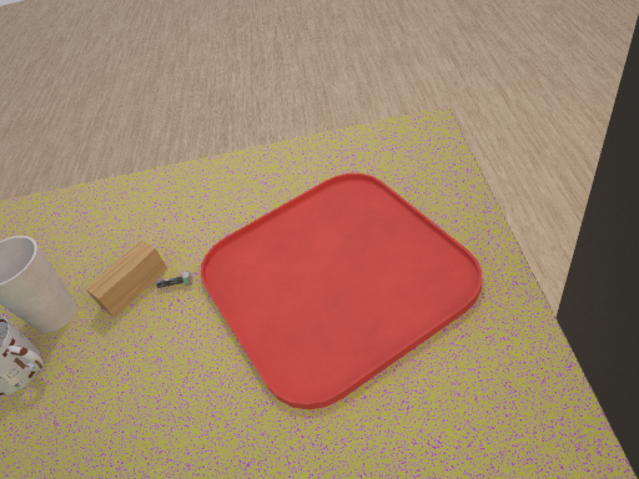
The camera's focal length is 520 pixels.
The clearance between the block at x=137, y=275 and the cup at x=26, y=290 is 3.1 cm.
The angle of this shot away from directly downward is 44 deg.
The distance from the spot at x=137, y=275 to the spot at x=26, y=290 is 12.4 cm.
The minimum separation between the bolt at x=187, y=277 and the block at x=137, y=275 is 1.3 cm.
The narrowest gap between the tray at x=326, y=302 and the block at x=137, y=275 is 5.4 cm.
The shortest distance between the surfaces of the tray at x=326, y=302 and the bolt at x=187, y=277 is 1.4 cm.
